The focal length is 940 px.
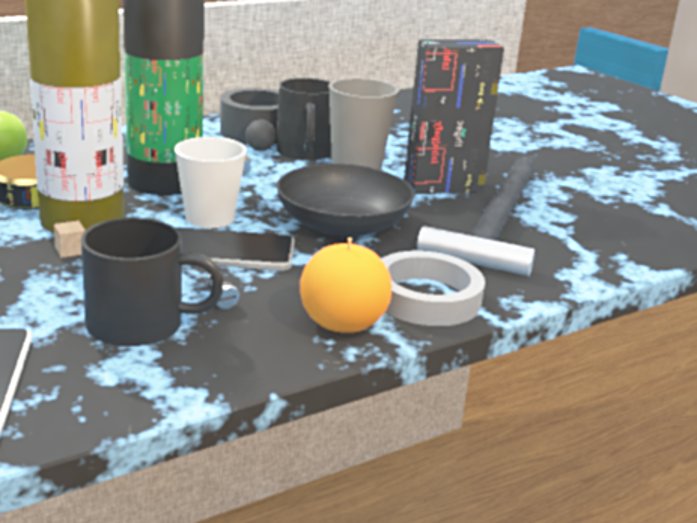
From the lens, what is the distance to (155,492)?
1775 mm

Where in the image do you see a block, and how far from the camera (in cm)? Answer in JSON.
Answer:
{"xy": [68, 238], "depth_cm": 88.7}

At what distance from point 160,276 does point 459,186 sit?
1.554 ft

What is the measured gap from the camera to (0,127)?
105.9 centimetres

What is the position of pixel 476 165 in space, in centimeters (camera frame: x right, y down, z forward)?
(14.8, -11.2, 110.6)

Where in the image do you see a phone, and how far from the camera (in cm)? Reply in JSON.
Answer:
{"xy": [240, 247], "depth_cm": 92.2}

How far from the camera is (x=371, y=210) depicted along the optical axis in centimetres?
103.9

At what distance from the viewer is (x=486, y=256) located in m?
0.930

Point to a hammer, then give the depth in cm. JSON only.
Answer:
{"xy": [488, 229], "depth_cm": 96.7}

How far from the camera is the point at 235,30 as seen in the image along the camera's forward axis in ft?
4.831

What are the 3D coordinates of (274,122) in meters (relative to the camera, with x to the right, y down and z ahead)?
(-0.096, -0.180, 1.216)

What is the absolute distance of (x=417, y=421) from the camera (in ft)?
7.001

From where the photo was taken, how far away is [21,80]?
1.307 m

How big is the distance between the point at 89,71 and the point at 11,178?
0.177 m

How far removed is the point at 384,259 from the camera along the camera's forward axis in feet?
2.911

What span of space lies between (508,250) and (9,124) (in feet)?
1.919

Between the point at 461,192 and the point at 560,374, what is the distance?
146.9 centimetres

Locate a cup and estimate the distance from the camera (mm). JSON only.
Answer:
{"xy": [210, 180], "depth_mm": 946}
